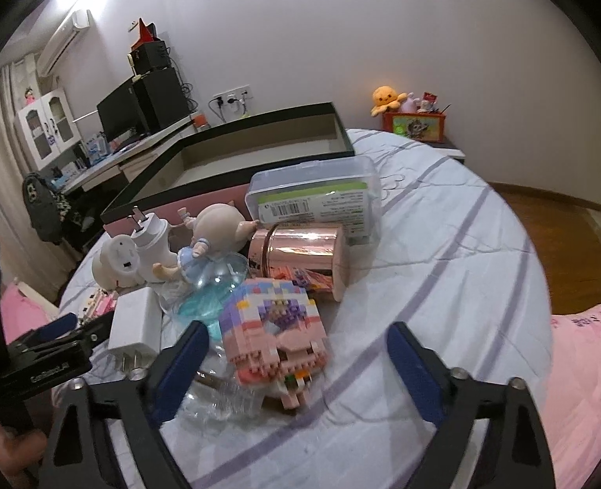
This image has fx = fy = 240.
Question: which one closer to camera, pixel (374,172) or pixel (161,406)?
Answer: Pixel (161,406).

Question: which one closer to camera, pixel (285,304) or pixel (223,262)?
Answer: Pixel (285,304).

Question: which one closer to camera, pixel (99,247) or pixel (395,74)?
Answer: Pixel (99,247).

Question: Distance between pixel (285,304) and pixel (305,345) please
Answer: Approximately 2.2 centimetres.

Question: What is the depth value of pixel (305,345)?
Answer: Approximately 10.2 centimetres.

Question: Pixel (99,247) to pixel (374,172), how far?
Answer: Approximately 37.5 centimetres.

